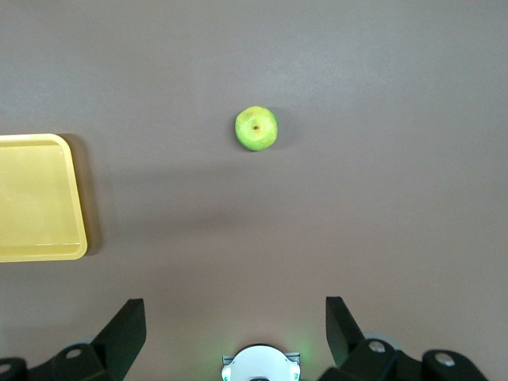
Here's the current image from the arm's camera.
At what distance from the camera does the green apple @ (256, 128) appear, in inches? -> 21.3 in
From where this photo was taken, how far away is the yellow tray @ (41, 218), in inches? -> 25.5 in
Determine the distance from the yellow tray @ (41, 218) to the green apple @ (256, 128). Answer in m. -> 0.499 m
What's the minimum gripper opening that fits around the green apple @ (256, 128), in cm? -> 7.5 cm
